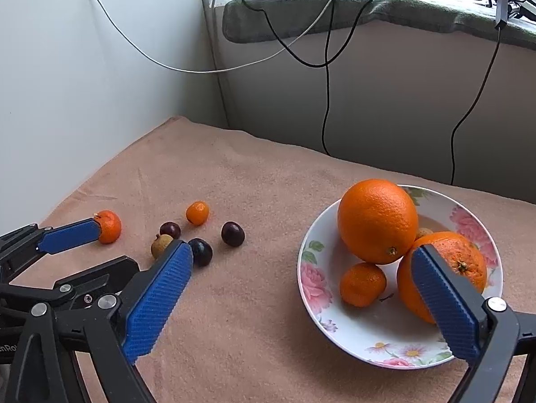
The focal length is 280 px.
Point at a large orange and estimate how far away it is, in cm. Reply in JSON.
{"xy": [376, 213], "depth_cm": 19.1}
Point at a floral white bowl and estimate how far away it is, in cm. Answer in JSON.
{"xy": [383, 334], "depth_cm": 17.3}
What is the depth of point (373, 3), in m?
0.344
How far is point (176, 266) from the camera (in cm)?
9.4
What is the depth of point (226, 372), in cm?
16.5
